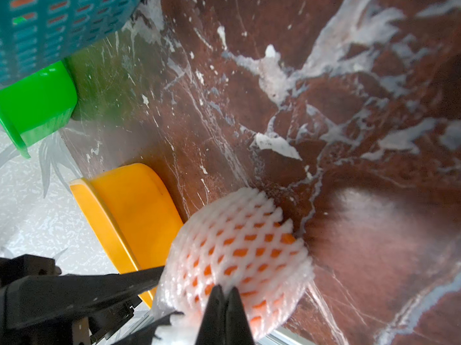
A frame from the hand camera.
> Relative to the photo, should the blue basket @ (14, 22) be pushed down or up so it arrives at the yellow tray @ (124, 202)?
down
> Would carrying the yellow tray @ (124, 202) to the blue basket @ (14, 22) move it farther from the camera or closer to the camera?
closer
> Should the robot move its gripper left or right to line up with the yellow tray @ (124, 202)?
left
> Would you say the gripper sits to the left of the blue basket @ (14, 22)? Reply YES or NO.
NO
